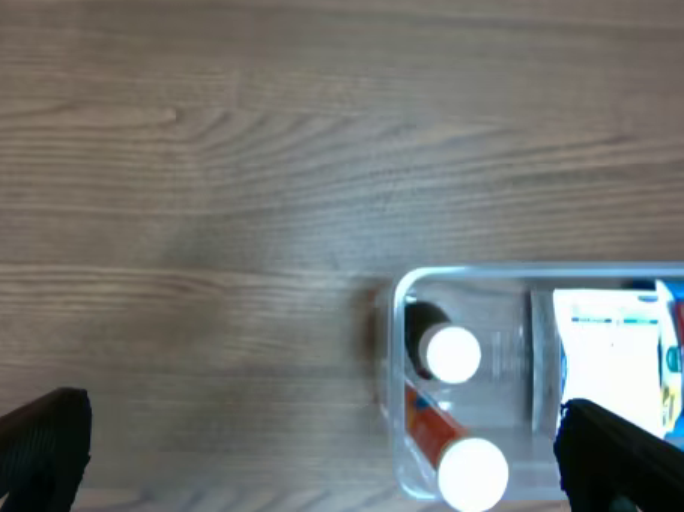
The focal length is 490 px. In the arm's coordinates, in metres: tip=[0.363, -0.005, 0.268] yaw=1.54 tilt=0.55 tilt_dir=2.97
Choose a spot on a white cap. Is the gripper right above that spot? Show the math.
White cap: pixel (472, 469)
Spot straight below the gripper: (288, 320)
Gap right in the image ≈ 0.086 m
Gap up in the image ≈ -0.061 m
Image right, in the arm's axes = (cos(yaw), sin(yaw)) = (cos(1.54), sin(1.54)) = (0.031, 1.000)
Image up, in the arm's axes = (-sin(yaw), cos(yaw)) = (-1.000, 0.031)
Move = gap right × image right + gap up × image up = 0.086 × (0.031, 1.000) + (-0.061) × (-1.000, 0.031) = (0.064, 0.084) m
Target = tip + move = (0.363, -0.005) + (0.064, 0.084) = (0.427, 0.079) m
Distance to move = √(0.064² + 0.084²) = 0.106 m
Lined up (within 0.02 m)? 0.106 ≥ 0.02, so no
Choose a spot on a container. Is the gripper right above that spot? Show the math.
Container: pixel (481, 293)
Spot straight below the gripper: (288, 320)
Gap right in the image ≈ 0.150 m
Gap up in the image ≈ 0.022 m
Image right, in the arm's axes = (cos(yaw), sin(yaw)) = (cos(1.54), sin(1.54)) = (0.031, 1.000)
Image up, in the arm's axes = (-sin(yaw), cos(yaw)) = (-1.000, 0.031)
Move = gap right × image right + gap up × image up = 0.150 × (0.031, 1.000) + 0.022 × (-1.000, 0.031) = (-0.017, 0.151) m
Target = tip + move = (0.363, -0.005) + (-0.017, 0.151) = (0.346, 0.146) m
Distance to move = √((-0.017)² + 0.151²) = 0.152 m
Lined up (within 0.02 m)? 0.152 ≥ 0.02, so no
